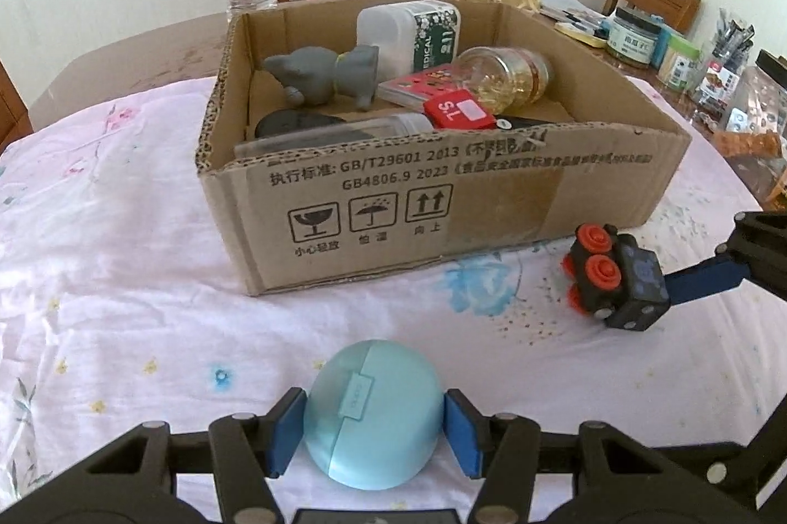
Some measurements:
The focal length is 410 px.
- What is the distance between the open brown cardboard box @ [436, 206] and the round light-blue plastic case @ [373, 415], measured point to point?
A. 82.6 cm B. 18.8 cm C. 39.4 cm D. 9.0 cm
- D.
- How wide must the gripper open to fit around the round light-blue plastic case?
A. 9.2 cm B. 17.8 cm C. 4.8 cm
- C.
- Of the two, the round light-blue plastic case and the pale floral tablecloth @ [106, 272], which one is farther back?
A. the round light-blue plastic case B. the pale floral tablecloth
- B.
